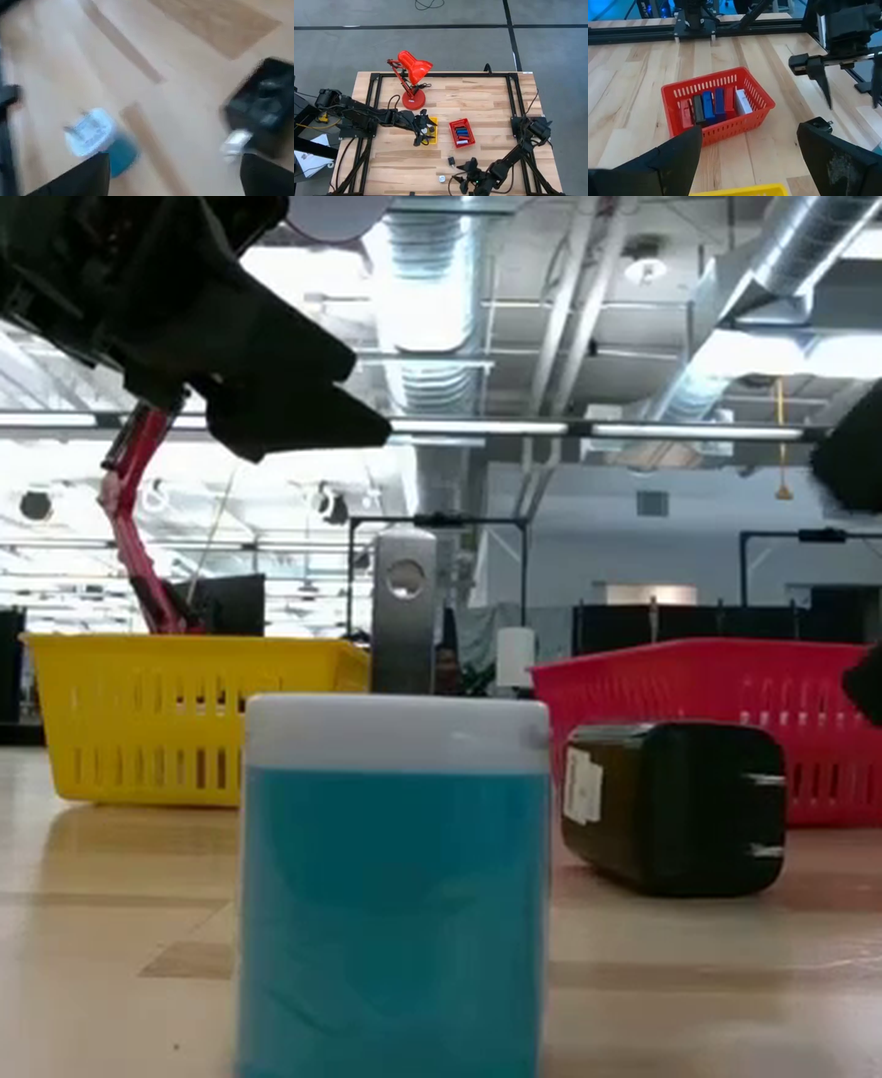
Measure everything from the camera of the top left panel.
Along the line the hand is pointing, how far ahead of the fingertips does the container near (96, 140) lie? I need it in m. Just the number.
0.045

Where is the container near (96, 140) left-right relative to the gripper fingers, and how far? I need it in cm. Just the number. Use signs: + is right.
-4.2

